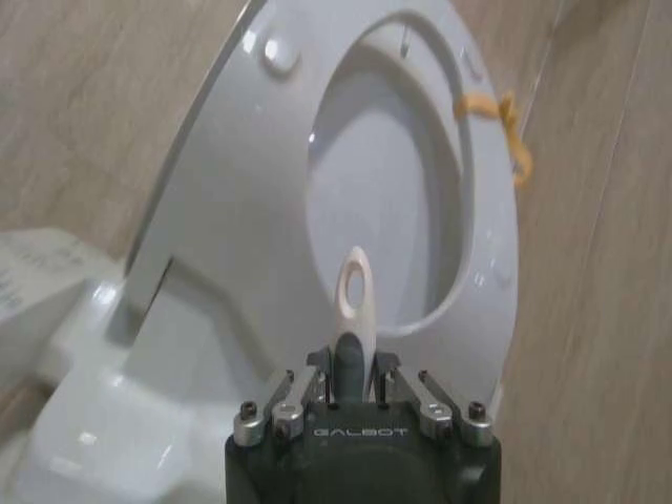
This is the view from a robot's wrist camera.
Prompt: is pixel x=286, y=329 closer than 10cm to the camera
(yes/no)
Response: no

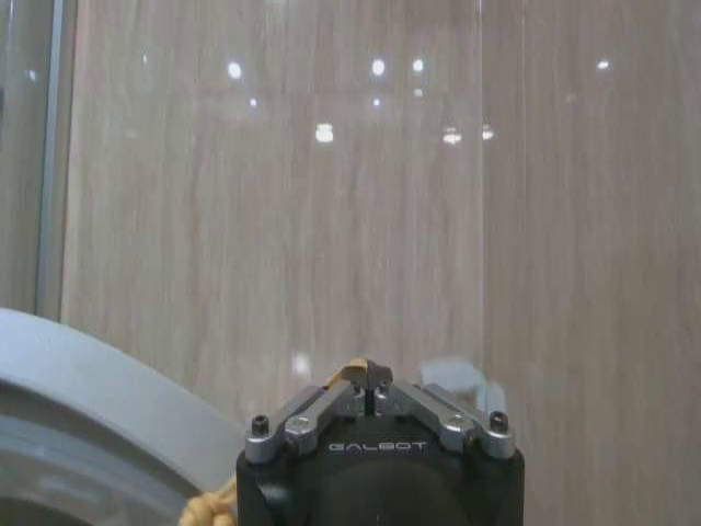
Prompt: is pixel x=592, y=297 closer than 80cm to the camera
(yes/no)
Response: yes

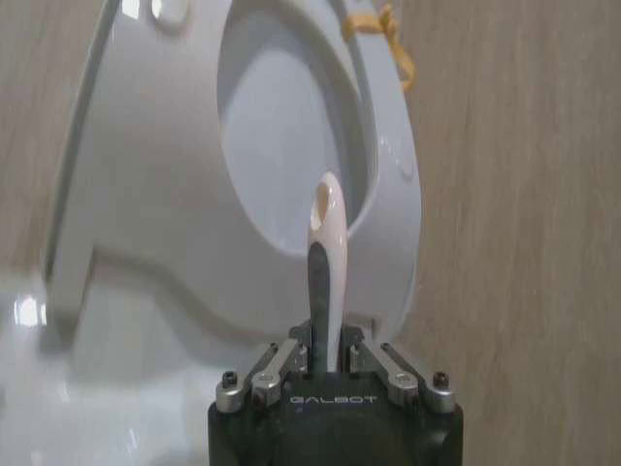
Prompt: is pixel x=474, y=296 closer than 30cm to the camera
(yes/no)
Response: no

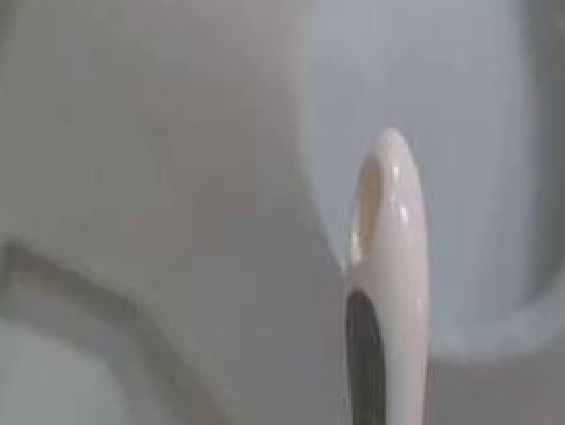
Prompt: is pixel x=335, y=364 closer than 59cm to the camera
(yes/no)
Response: yes

